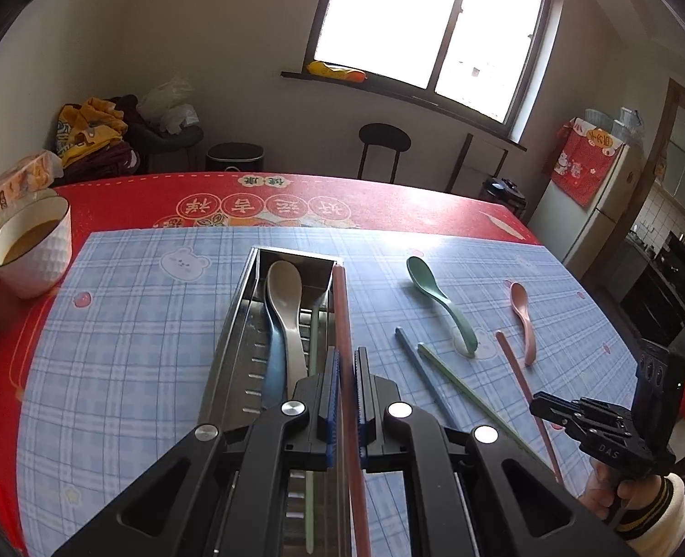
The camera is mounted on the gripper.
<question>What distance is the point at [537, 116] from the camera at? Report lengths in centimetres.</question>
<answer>128.9</answer>
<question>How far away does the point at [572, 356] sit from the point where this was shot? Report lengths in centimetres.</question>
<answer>32.0</answer>
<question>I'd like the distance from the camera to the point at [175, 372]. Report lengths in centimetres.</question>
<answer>19.8</answer>
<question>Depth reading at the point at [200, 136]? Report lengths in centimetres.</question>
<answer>86.3</answer>
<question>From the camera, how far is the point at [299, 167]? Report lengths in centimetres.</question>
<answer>122.7</answer>
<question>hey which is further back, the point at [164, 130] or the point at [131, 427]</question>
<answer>point at [164, 130]</answer>
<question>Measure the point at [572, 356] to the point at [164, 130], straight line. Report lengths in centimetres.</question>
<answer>123.7</answer>
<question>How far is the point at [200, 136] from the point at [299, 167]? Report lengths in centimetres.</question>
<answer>49.4</answer>
